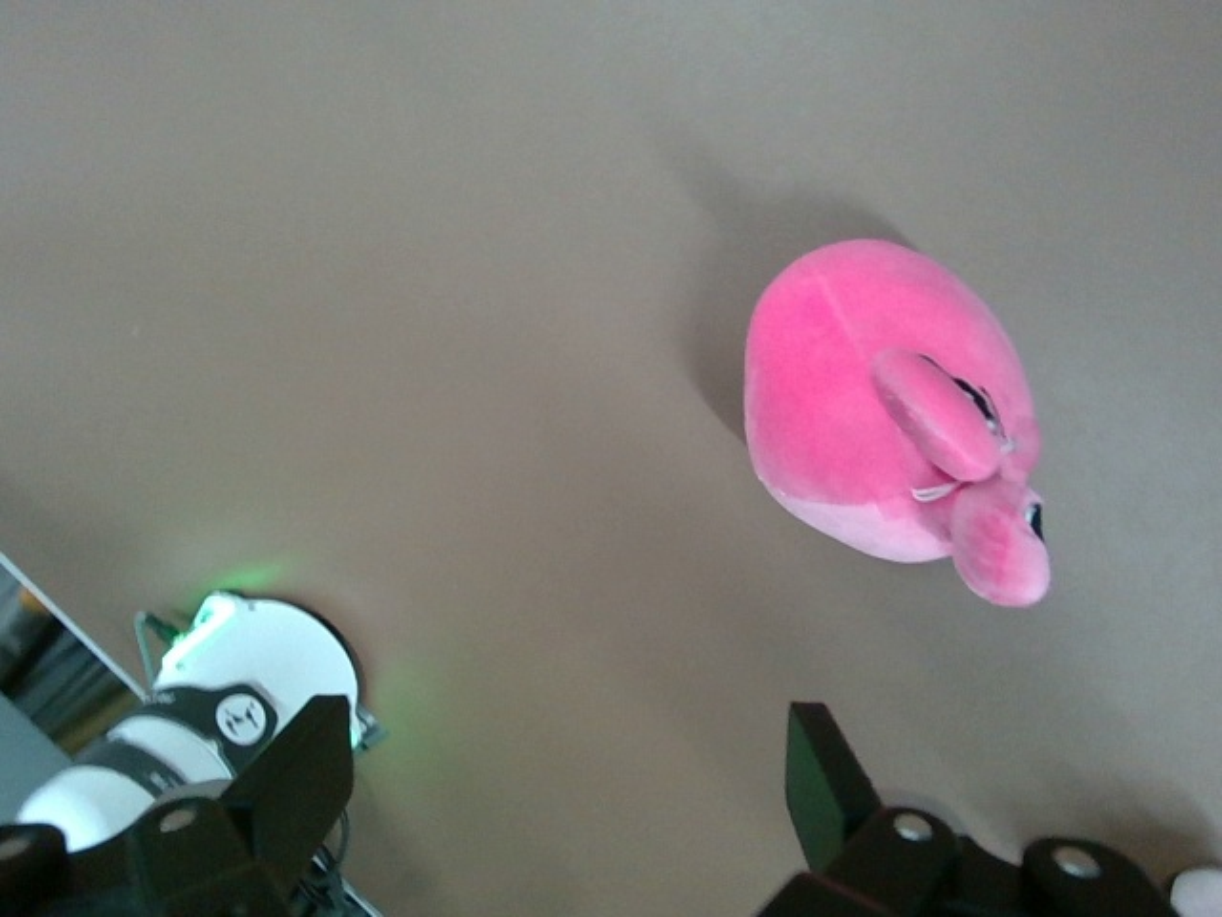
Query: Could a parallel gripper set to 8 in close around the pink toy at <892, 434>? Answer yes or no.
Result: Yes
